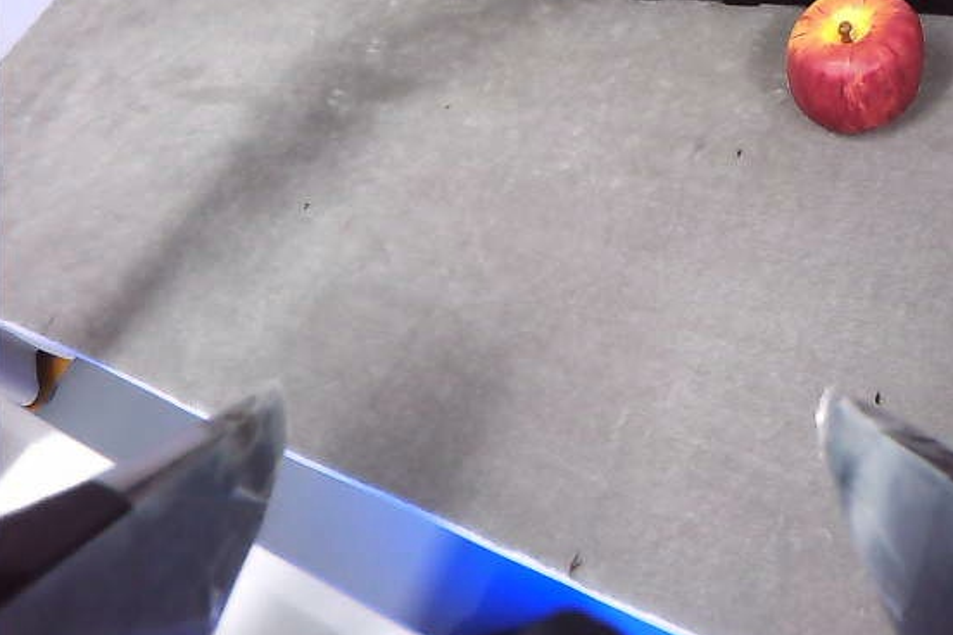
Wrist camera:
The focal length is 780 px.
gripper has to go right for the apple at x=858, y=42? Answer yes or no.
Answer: yes
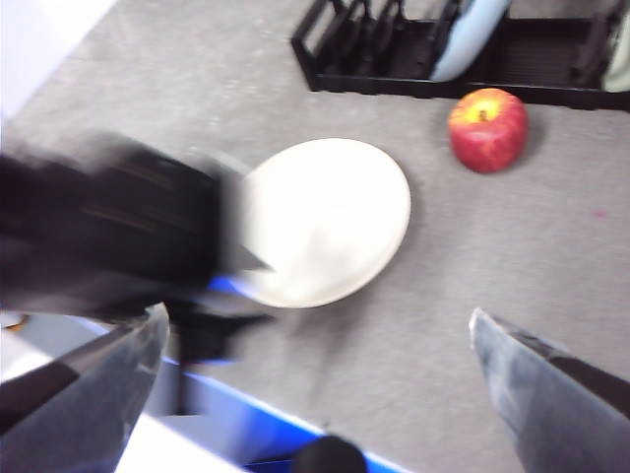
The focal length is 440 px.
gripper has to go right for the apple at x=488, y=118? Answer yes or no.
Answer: yes
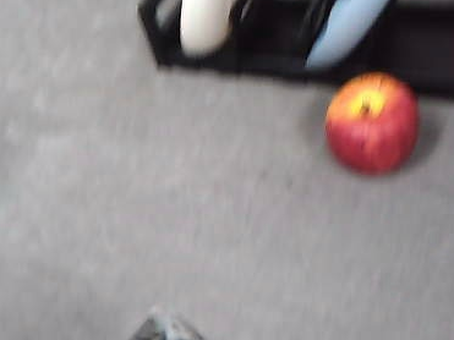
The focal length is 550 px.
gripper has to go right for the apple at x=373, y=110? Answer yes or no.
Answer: yes
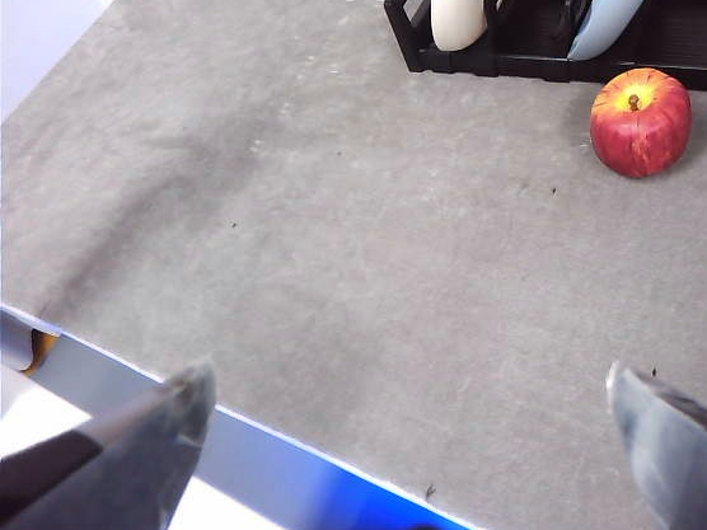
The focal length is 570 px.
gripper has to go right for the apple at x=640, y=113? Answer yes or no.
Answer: yes
